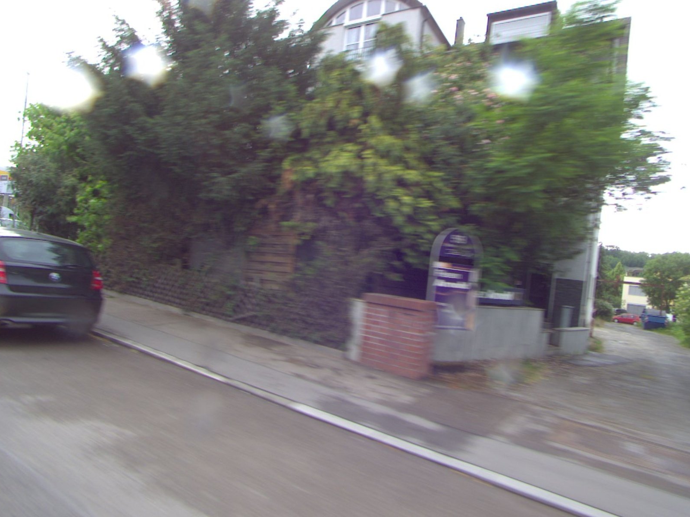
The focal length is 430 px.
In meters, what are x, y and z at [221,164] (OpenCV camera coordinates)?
(-2.30, -1.68, 8.07)

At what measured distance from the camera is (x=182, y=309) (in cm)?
892

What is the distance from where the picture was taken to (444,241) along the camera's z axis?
7.10m

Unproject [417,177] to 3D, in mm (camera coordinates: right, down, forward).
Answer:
(1212, -1283, 7034)

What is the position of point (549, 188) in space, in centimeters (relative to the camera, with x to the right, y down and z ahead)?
(308, -102, 630)

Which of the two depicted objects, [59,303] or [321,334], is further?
[321,334]

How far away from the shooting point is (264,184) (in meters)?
7.64

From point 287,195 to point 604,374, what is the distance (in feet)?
28.8

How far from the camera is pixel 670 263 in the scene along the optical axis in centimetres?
6335

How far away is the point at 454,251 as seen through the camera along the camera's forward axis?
7187 millimetres

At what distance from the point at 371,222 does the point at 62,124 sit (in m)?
10.9

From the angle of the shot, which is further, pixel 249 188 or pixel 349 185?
pixel 249 188

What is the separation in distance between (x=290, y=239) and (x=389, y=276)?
196 centimetres

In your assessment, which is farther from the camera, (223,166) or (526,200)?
(223,166)

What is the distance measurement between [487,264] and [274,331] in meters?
3.88

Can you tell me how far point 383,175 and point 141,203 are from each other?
630cm

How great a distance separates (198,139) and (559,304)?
1343 cm

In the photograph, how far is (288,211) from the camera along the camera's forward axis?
25.1 feet

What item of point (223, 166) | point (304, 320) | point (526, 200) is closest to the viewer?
point (526, 200)

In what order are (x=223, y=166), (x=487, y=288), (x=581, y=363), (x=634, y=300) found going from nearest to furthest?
(x=223, y=166) → (x=487, y=288) → (x=581, y=363) → (x=634, y=300)

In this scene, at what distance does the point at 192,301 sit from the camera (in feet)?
28.8

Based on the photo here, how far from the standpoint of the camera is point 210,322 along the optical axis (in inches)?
328

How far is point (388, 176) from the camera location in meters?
6.41
